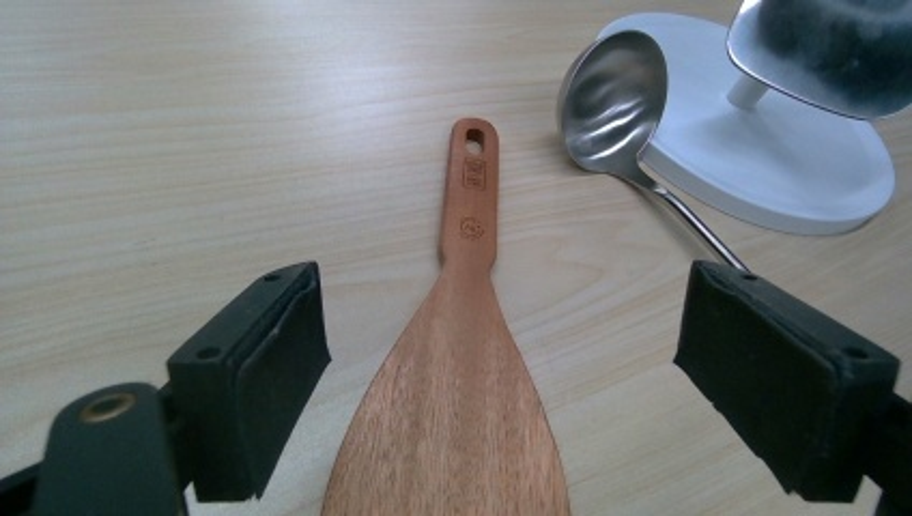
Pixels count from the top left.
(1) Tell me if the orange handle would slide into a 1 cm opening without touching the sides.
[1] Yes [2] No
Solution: [2] No
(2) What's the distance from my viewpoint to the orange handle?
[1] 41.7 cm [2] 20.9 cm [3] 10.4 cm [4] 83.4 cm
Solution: [2] 20.9 cm
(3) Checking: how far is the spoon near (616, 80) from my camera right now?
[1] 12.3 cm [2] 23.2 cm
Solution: [2] 23.2 cm
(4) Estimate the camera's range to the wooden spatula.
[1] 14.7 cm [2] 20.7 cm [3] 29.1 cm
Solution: [1] 14.7 cm
